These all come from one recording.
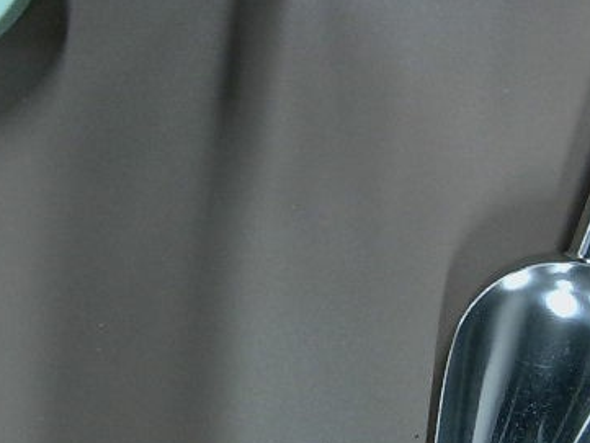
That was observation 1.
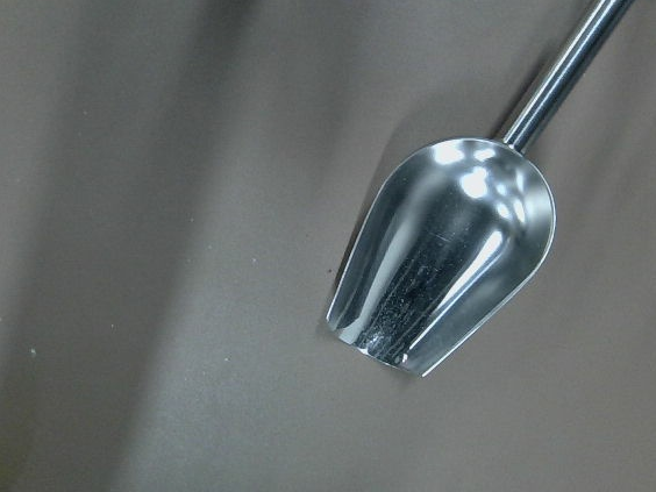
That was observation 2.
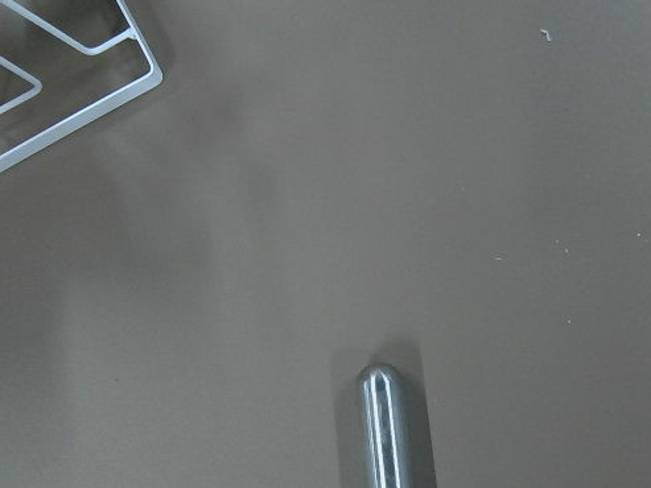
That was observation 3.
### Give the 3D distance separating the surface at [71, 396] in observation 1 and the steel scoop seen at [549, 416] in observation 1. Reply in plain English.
Best guess: 0.233 m.

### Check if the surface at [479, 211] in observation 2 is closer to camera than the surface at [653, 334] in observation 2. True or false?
True

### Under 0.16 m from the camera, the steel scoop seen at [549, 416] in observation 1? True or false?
False

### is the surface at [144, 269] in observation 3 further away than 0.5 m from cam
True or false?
False

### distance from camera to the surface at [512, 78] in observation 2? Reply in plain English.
Depth: 0.315 m.

